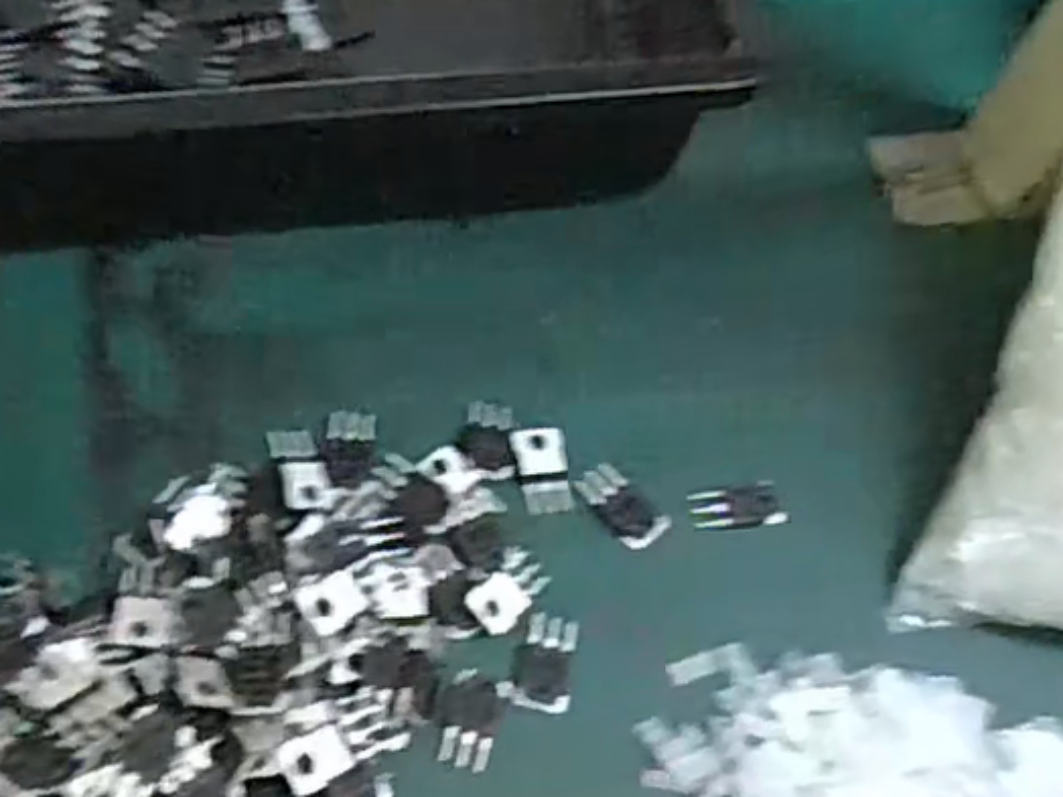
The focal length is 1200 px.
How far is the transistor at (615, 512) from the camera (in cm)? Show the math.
Edge pixels: (585, 470), (655, 542)
Real span: about 3.4 cm
Span in pixels = sqrt((655 - 585)^2 + (542 - 470)^2) = 100 px
Depth = focal length * real span / span in pixels = 1200 * 3.4 / 100 = 40.8 cm
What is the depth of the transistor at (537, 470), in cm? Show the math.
Edge pixels: (534, 427), (547, 514)
Real span: about 2.9 cm
Span in pixels = sqrt((547 - 534)^2 + (514 - 427)^2) = 88 px
Depth = focal length * real span / span in pixels = 1200 * 2.9 / 88 = 39.5 cm
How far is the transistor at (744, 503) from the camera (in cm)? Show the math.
Edge pixels: (688, 516), (782, 503)
Real span: about 3.2 cm
Span in pixels = sqrt((782 - 688)^2 + (516 - 503)^2) = 95 px
Depth = focal length * real span / span in pixels = 1200 * 3.2 / 95 = 40.4 cm
